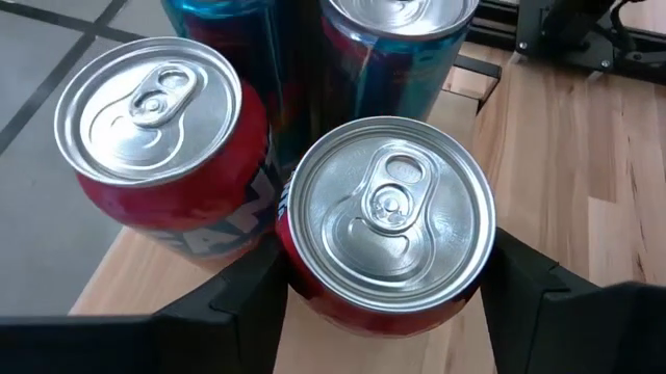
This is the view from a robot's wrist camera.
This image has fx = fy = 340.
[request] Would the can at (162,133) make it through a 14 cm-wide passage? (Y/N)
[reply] Y
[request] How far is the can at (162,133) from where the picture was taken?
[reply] 0.094 m
